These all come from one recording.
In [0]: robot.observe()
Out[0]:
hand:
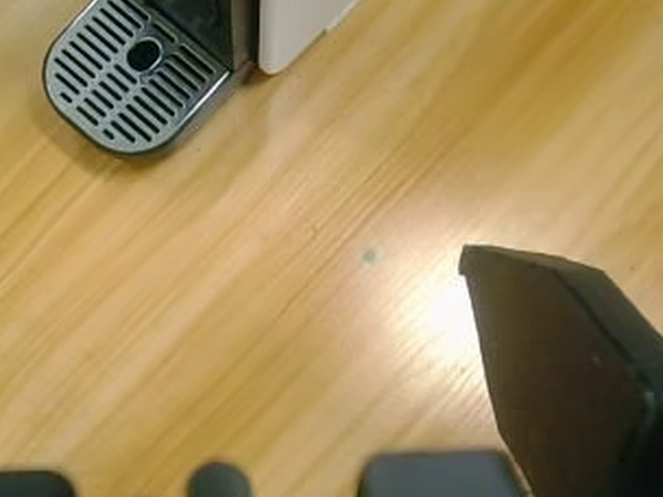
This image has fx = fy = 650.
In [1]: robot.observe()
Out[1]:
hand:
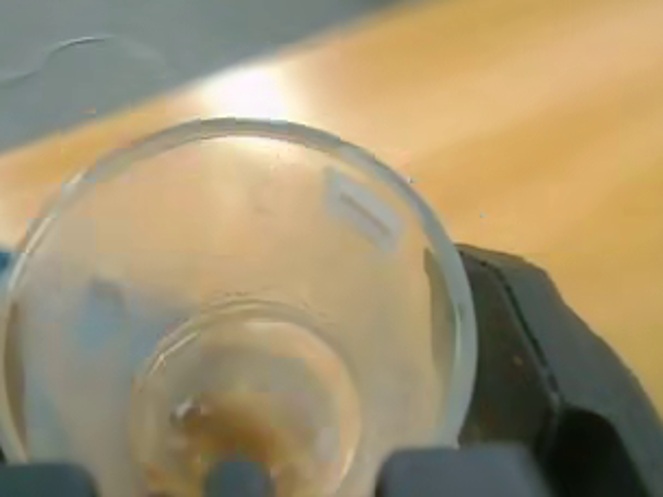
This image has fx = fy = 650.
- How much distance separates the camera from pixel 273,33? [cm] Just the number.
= 163.8
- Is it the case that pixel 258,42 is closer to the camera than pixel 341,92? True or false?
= False.
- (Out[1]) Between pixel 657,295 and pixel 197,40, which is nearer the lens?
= pixel 657,295
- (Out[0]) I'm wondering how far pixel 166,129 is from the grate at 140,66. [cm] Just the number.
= 3.8
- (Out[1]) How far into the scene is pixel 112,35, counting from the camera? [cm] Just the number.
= 160.0
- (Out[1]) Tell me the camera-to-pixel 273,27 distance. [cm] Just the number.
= 165.0
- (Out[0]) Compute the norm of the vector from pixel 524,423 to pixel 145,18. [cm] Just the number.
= 31.2
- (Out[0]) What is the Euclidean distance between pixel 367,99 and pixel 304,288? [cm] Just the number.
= 11.2
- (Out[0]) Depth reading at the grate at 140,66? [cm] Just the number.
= 34.2
